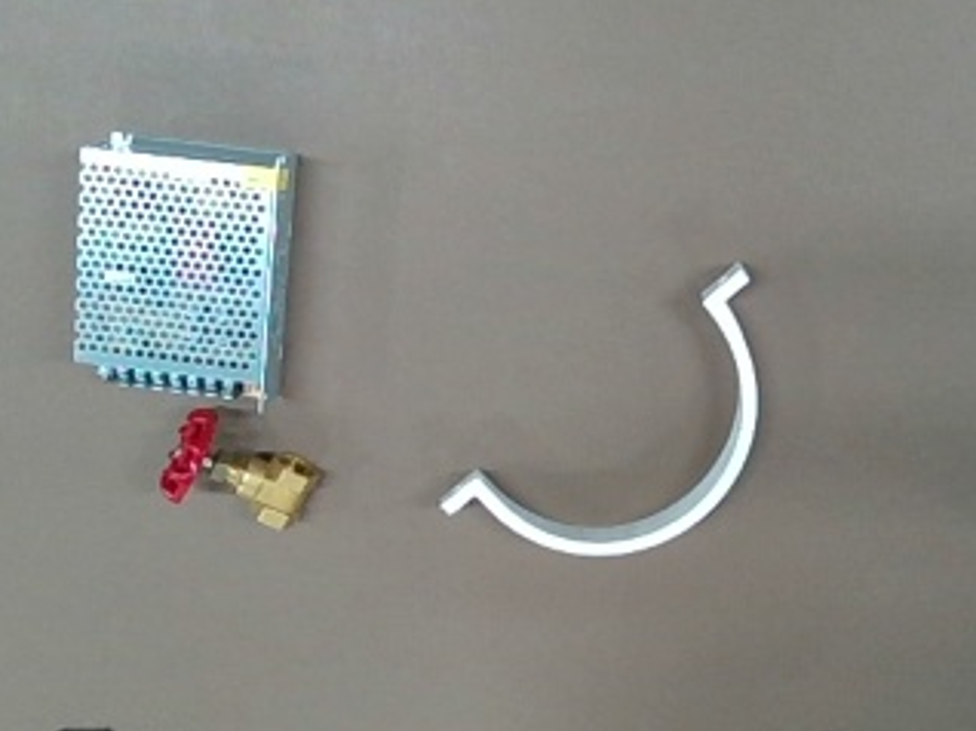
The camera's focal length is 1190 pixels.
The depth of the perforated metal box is 23.1 inches.
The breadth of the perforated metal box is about 4.1 inches.
